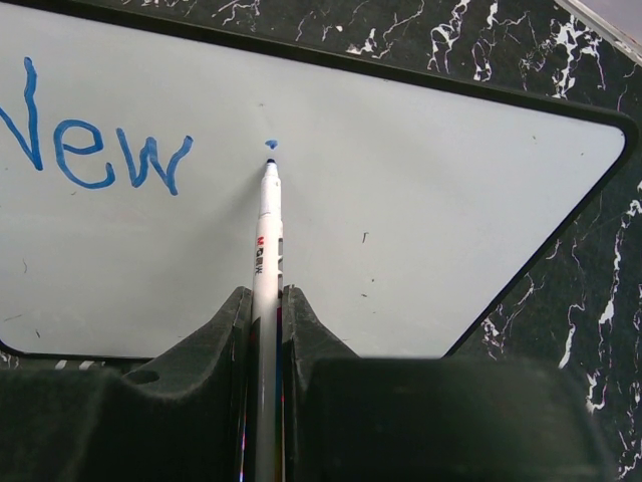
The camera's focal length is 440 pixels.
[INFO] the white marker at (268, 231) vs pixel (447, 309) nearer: white marker at (268, 231)
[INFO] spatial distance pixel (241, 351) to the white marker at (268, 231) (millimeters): 57
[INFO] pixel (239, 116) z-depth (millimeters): 164
